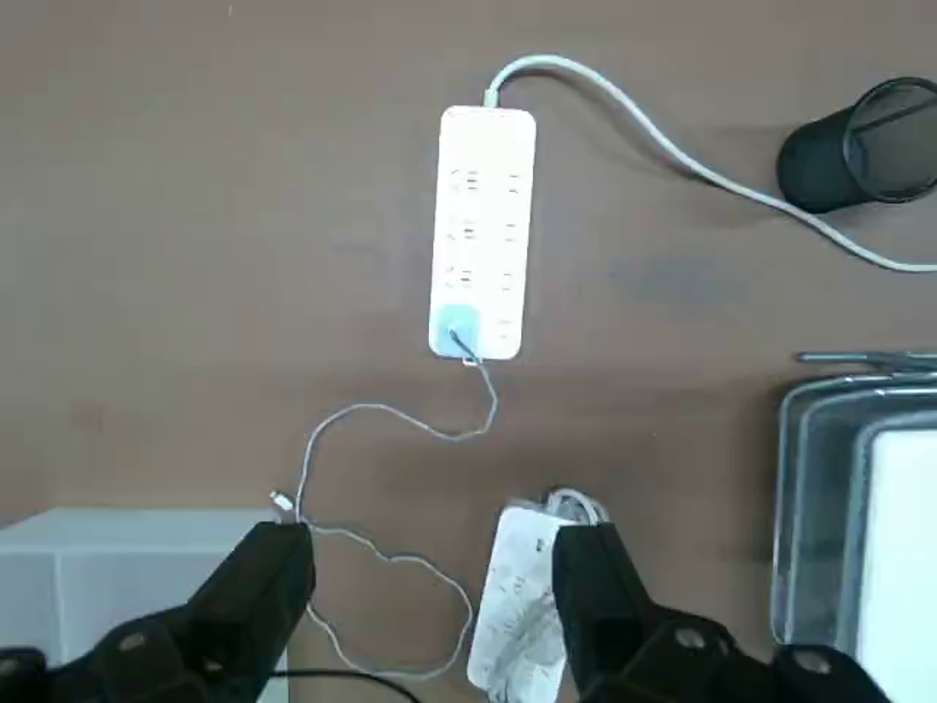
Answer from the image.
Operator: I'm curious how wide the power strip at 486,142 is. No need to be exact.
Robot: 8 centimetres.
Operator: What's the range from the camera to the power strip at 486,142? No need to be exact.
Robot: 48 centimetres.
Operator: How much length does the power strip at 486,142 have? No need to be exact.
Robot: 21 centimetres.
